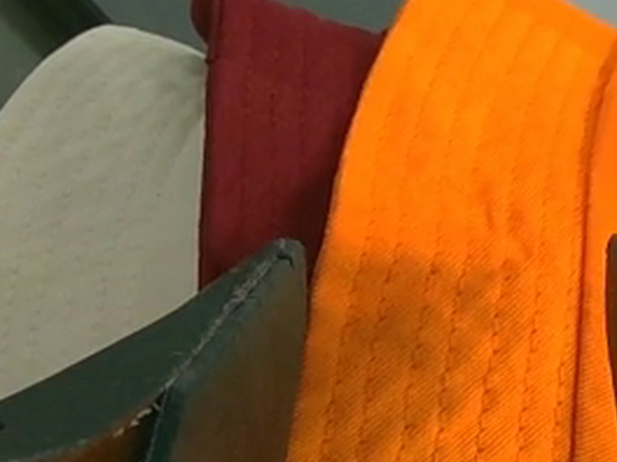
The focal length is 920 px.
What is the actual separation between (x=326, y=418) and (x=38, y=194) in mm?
82

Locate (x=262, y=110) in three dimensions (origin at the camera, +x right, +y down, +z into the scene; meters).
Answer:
(-0.009, -0.024, 0.180)

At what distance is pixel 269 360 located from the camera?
124 mm

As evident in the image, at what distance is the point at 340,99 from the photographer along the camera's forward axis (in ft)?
0.603

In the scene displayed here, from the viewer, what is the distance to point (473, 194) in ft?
0.563

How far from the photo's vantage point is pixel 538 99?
0.612ft

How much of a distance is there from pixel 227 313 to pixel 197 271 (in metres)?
0.055

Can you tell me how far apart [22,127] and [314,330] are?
88mm

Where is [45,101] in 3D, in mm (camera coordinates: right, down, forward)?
(-57, -29, 207)

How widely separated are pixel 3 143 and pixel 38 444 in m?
0.142

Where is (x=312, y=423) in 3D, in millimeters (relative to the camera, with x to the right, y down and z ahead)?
(1, 31, 152)

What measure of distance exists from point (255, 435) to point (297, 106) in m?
0.081

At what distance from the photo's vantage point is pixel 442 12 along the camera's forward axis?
19.6 centimetres

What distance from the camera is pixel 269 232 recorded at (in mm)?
168

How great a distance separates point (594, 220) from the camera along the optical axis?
0.168m

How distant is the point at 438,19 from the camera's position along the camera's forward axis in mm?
195

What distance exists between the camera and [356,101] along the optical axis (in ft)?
0.598
